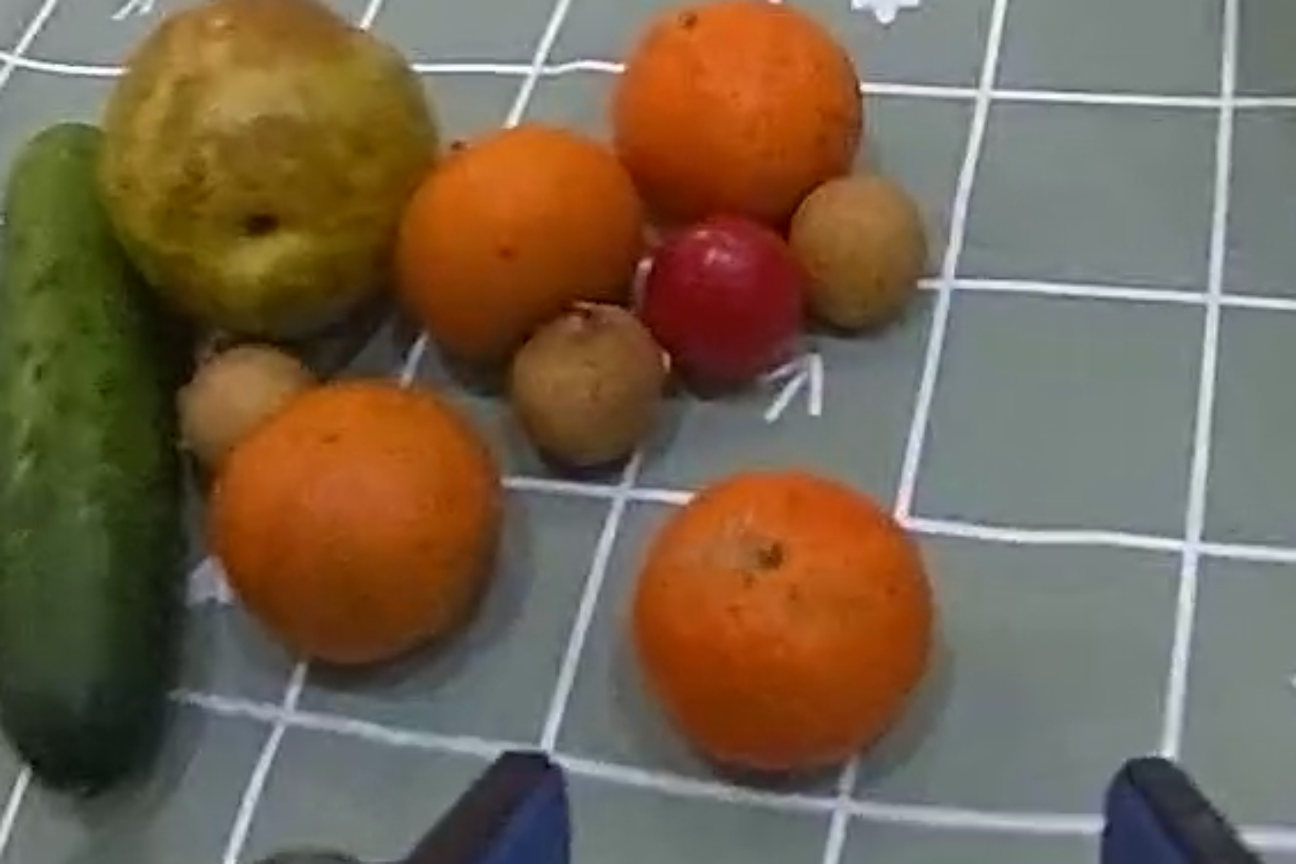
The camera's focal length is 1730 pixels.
one word, left or right: which side of the cucumber seen at (79, 347) is the small red fruit seen at (716, 296) on in the picture? Right.
Would the gripper, opening to 4 centimeters, be wide enough for the small red fruit seen at (716, 296)? (yes/no) Yes.
